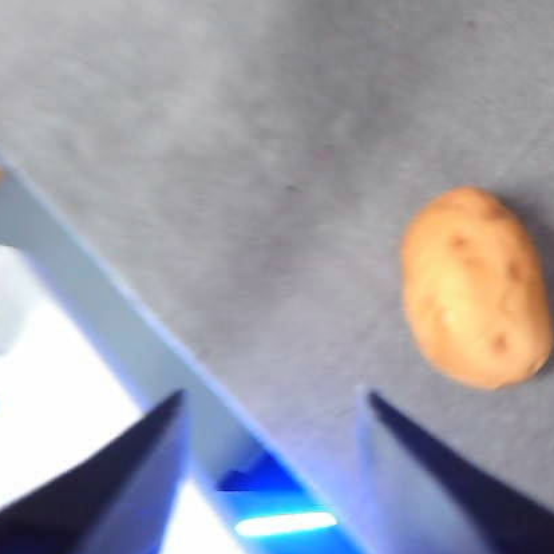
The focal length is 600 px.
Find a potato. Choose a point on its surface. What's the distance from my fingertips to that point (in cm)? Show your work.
Where the fingertips would meet: at (280, 403), depth ~ 13.4 cm
Potato: at (478, 289), depth ~ 26.3 cm
Forward = object depth - fingertip depth = 26.3 - 13.4 = 12.9 cm
Right of the fingertips ~ 8.6 cm
Down from the fingertips ~ -2.5 cm
Straight-line distance = sqrt(forward**2 + right**2 + down**2) = sqrt(12.9**2 + 8.6**2 + (-2.5)**2) = 15.7 cm
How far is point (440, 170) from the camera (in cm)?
33.8
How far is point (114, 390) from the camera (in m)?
0.400
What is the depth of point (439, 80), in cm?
35.1
